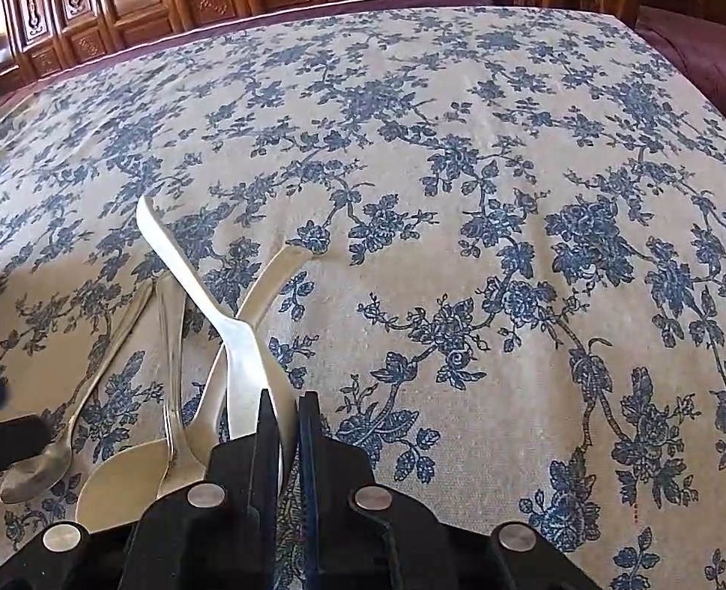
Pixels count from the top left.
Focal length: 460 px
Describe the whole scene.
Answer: A black gripper reaches in from the bottom of the view over a pale cloth printed with blue flowers and leaves. Several spoons lie towards the left, some metal and some cream or white, with a white one at the gripper's jaws. Carved brown wood shows along the top edge, and a dark reddish-purple surface shows around the cloth.
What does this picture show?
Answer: It shows a black gripper at a white utensil, with several other spoons lying on a blue floral cloth.
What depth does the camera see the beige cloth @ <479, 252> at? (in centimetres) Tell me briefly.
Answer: Measured from the camera, the beige cloth @ <479, 252> is 22.5 cm away.
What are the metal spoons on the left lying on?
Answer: Most of what they lie on is a pale cloth with a blue floral pattern.
